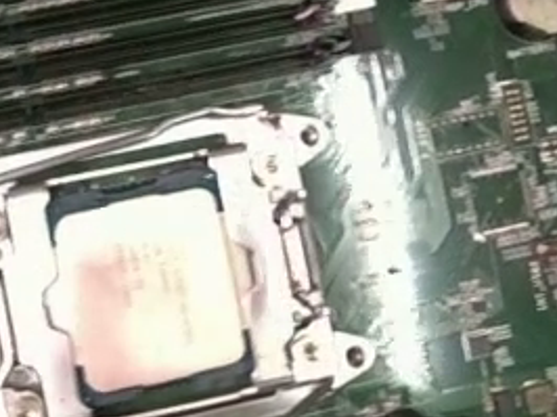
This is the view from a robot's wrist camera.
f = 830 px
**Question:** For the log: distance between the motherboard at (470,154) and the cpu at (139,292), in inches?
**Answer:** ~3.6 inches

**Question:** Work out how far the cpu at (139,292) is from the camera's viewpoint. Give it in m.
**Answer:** ~0.195 meters

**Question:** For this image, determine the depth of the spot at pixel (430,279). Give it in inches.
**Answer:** ~8.7 inches

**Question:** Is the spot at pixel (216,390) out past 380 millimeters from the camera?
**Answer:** no

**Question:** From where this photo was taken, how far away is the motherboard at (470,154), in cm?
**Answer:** ~22.4 centimeters

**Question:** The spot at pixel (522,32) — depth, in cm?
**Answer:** ~22.5 centimeters

